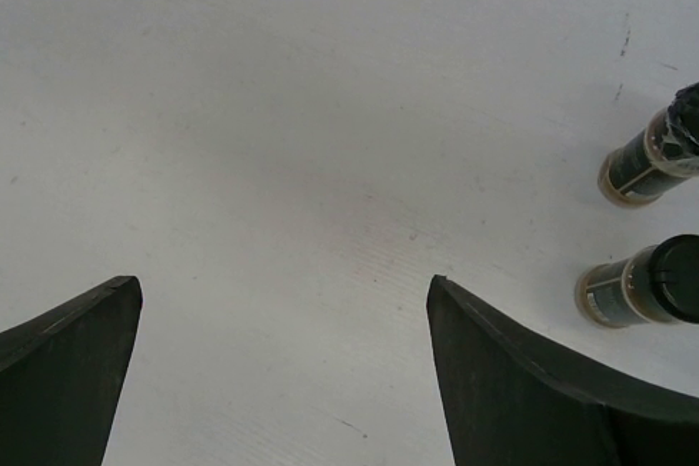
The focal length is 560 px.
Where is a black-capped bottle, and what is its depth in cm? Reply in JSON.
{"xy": [682, 279], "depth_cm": 25.1}
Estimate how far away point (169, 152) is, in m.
0.410
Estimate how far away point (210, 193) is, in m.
0.399
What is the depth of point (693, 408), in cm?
6.8
